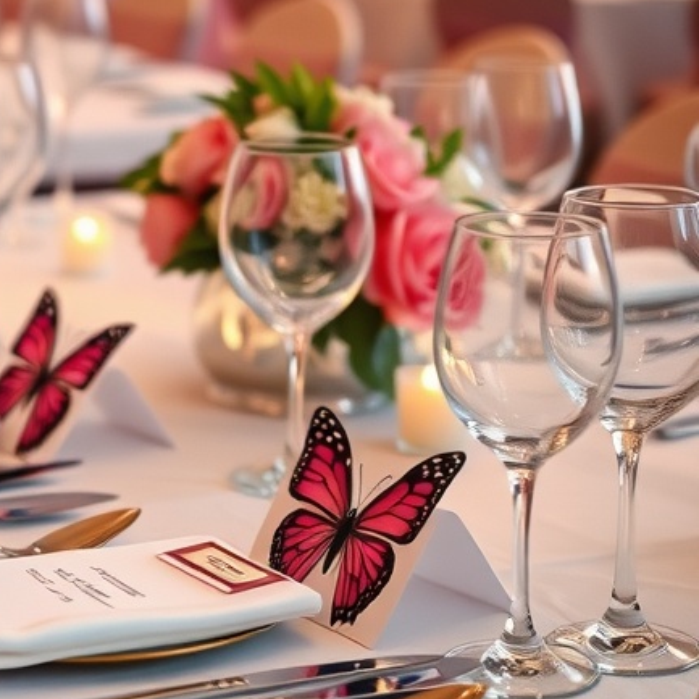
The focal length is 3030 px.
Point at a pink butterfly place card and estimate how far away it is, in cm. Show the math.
Location: (372, 535)
Opposite edges: (283, 485), (501, 604)
Span in the image = √((501 − 283)² + (604 − 485)²) = 248 px
Actual span ≈ 11.2 cm
Distance = focal length × actual span / span in the image = 3030 × 11.2 / 248 = 136.8 cm
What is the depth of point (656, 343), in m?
1.311
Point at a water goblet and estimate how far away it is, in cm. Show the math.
Location: (527, 391)
Opposite edges: (527, 215), (530, 698)
Span in the image = √((530 − 527)² + (698 − 215)²) = 483 px
Actual span ≈ 19.9 cm
Distance = focal length × actual span / span in the image = 3030 × 19.9 / 483 = 124.8 cm
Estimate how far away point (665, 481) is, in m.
1.606
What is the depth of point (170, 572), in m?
1.353
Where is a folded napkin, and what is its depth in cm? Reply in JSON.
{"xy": [92, 602], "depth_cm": 130.9}
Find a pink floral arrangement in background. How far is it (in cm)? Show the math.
Location: (391, 191)
Opposite edges: (176, 134), (475, 286)
Span in the image = √((475 − 176)² + (286 − 134)²) = 335 px
Actual span ≈ 19.0 cm
Distance = focal length × actual span / span in the image = 3030 × 19.0 / 335 = 171.9 cm
